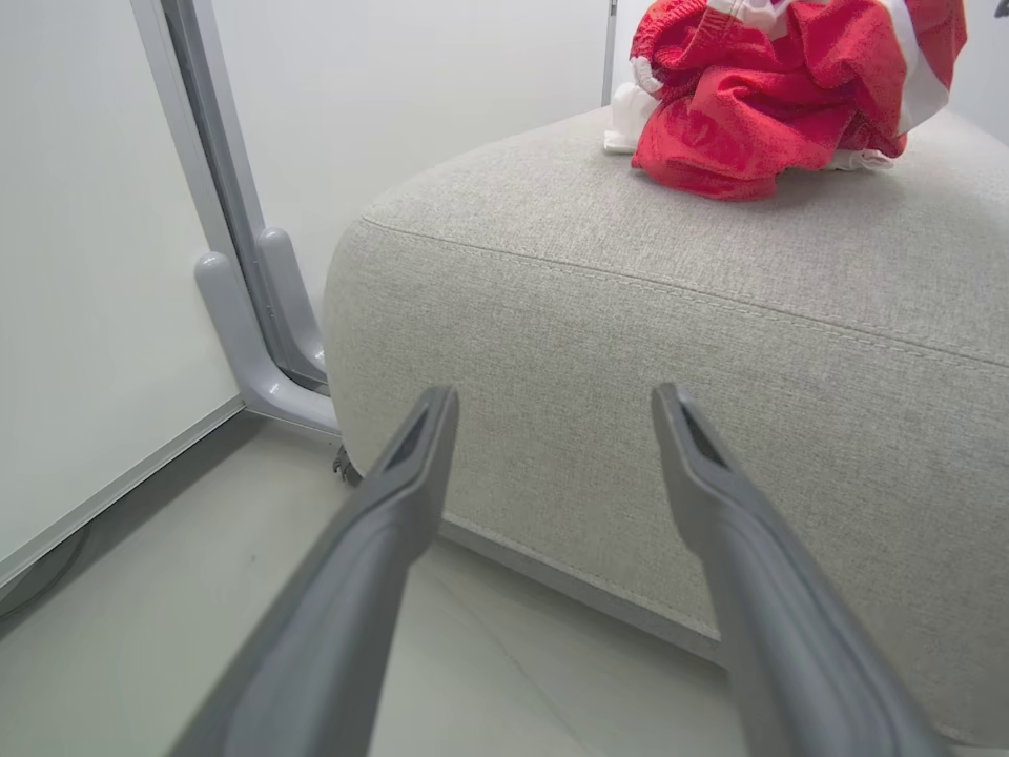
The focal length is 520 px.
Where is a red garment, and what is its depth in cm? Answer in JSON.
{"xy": [801, 90], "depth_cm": 26.3}
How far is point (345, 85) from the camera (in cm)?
61.8
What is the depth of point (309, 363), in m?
0.65
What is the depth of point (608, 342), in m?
0.27
